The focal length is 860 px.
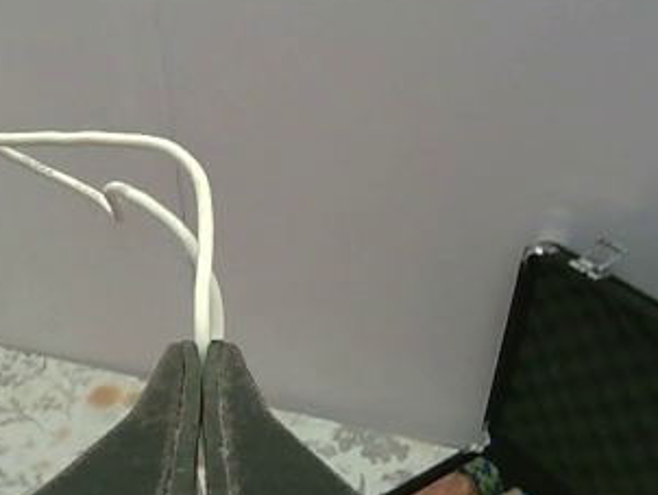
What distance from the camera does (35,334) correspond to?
3.332 feet

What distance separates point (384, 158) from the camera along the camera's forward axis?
2.399 feet

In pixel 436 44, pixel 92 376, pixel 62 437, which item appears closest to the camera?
pixel 436 44

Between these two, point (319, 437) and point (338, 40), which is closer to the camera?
point (338, 40)

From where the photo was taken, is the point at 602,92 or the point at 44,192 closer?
the point at 602,92

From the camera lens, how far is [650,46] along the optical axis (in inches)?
24.38

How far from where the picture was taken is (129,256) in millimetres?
890

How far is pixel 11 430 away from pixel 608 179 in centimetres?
66.2

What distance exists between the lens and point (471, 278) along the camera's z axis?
2.523 ft

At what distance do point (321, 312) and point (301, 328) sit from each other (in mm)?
33

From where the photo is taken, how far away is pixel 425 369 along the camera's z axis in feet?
2.771

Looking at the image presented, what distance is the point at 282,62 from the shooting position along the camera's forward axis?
711 mm

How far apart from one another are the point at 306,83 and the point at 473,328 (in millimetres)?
269

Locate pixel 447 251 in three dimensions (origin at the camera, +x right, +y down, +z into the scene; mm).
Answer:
(100, 4, 763)

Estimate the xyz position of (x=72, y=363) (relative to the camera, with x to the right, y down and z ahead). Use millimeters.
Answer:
(-310, 140, 1007)

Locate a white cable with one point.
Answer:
(203, 236)

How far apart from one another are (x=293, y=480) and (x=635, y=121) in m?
0.618

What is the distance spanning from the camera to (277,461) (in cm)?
9.2
